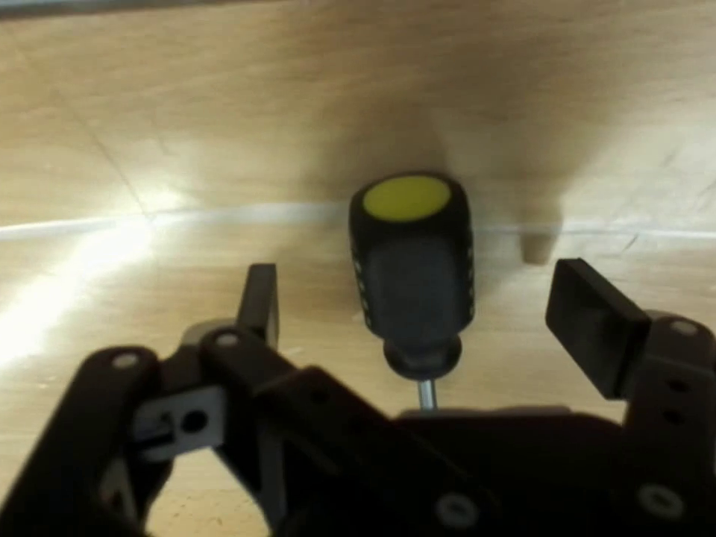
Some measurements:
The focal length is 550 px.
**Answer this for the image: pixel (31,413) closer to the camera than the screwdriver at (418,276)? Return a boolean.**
False

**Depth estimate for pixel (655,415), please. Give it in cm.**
Approximately 8.7 cm

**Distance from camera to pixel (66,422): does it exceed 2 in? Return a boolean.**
True

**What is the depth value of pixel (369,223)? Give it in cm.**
Approximately 14.0 cm

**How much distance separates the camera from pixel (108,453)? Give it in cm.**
Approximately 8.1 cm

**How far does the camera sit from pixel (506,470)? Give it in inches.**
Approximately 3.2 in

